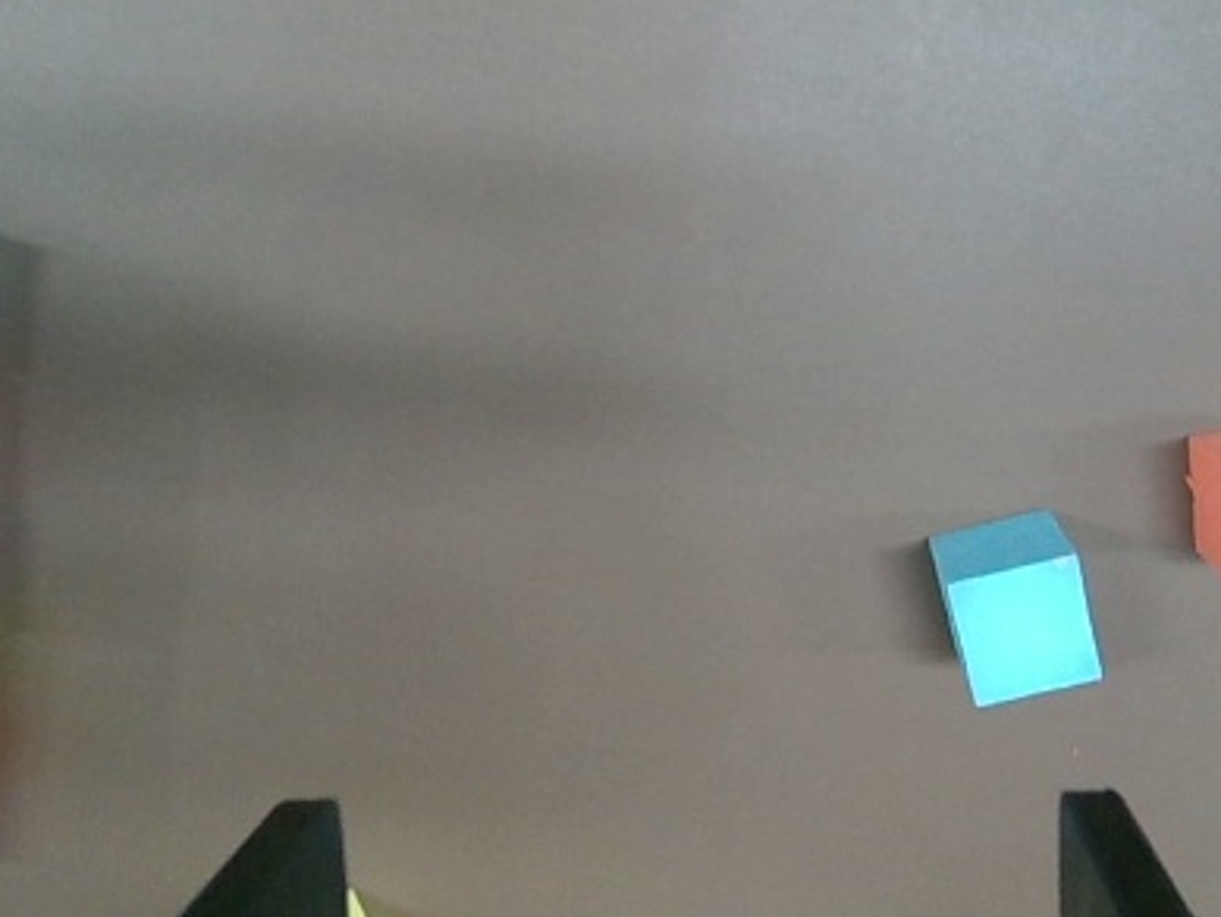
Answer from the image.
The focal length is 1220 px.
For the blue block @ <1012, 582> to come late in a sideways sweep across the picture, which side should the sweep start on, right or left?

Left.

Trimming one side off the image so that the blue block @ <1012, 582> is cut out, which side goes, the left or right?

Right.

